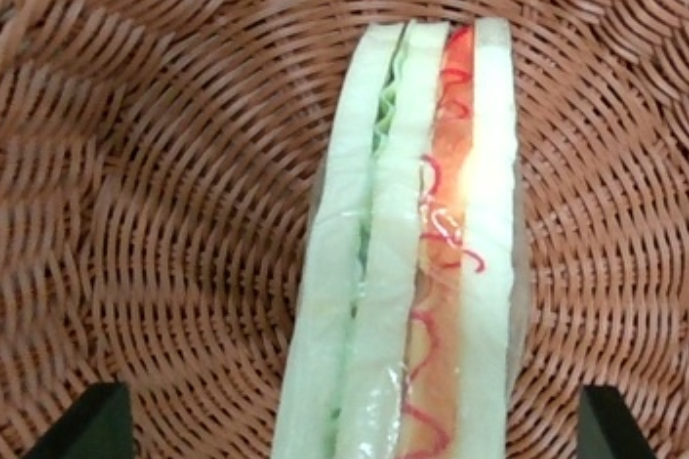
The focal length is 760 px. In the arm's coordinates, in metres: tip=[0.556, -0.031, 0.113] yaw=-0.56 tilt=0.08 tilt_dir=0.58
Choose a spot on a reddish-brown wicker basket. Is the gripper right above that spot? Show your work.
Reddish-brown wicker basket: pixel (81, 124)
Going straight down, the gripper lands at: (361, 395)
Error right in the image ~ -0.093 m
Error up in the image ~ 0.055 m
Image right, in the arm's axes = (cos(yaw), sin(yaw)) = (cos(-0.56), sin(-0.56)) = (0.847, -0.531)
Image up, in the arm's axes = (-sin(yaw), cos(yaw)) = (0.531, 0.847)
Move = error right * image right + error up * image up = -0.093 * (0.847, -0.531) + 0.055 * (0.531, 0.847) = (-0.050, 0.096) m
Target = tip + move = (0.556, -0.031) + (-0.050, 0.096) = (0.506, 0.065) m
Length of the move = sqrt((-0.050)**2 + 0.096**2) = 0.108 m
Lined up (within 0.02 m)? 0.108 >= 0.02, so no
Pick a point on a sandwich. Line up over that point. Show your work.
Sandwich: pixel (408, 299)
Going straight down, the gripper lands at: (361, 395)
Error right in the image ~ 0.011 m
Error up in the image ~ 0.019 m
Image right, in the arm's axes = (cos(yaw), sin(yaw)) = (cos(-0.56), sin(-0.56)) = (0.847, -0.531)
Image up, in the arm's axes = (-sin(yaw), cos(yaw)) = (0.531, 0.847)
Move = error right * image right + error up * image up = 0.011 * (0.847, -0.531) + 0.019 * (0.531, 0.847) = (0.019, 0.010) m
Target = tip + move = (0.556, -0.031) + (0.019, 0.010) = (0.575, -0.021) m
Length of the move = sqrt(0.019**2 + 0.010**2) = 0.021 m
Lined up to begin with (within 0.02 m)? 0.021 >= 0.02, so no
